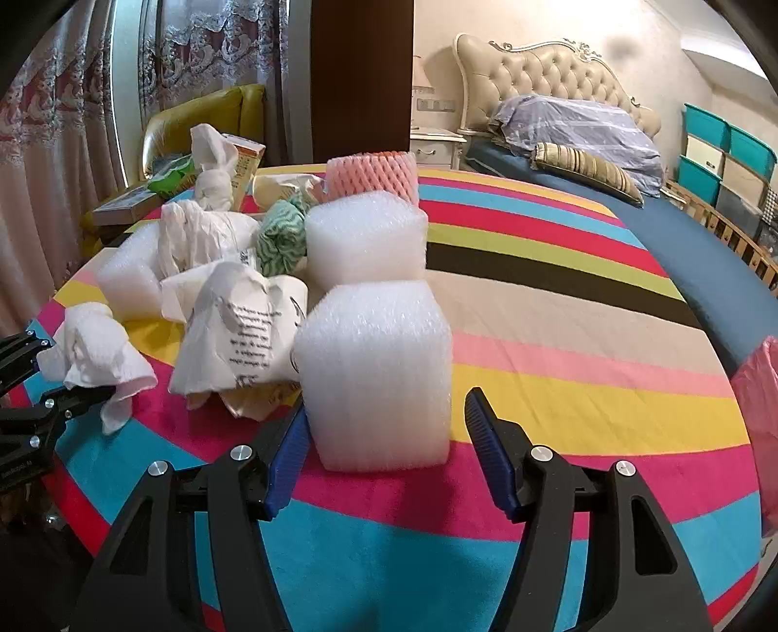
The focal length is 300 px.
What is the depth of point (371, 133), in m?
0.697
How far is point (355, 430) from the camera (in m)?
0.101
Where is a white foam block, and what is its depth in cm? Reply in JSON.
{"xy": [374, 347], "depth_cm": 9.4}
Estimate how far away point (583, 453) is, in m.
0.111
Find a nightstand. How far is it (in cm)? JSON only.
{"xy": [436, 148], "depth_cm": 146.4}
